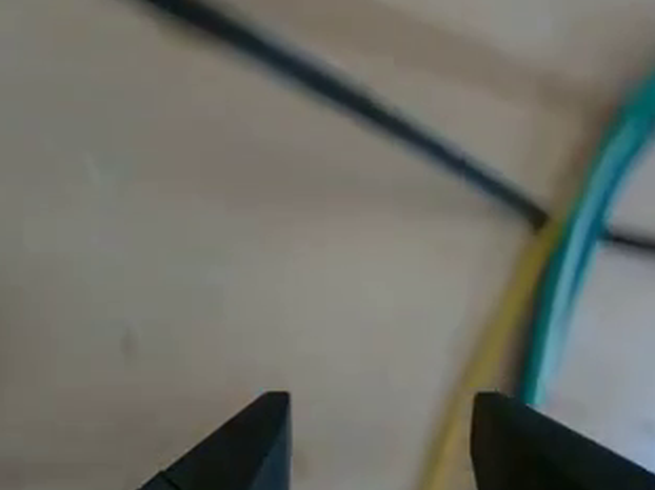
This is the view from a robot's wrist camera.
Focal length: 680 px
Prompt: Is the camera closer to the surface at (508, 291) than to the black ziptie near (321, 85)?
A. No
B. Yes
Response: A.

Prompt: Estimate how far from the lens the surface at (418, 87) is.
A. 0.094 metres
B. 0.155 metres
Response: B.

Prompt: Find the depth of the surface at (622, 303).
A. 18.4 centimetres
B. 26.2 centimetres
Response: A.

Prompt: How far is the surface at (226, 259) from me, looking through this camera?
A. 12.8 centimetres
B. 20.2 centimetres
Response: A.

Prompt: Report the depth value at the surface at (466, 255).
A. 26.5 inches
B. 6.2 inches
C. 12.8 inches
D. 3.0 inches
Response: B.

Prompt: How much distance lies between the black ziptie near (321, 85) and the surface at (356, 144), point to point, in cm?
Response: 1.4 centimetres

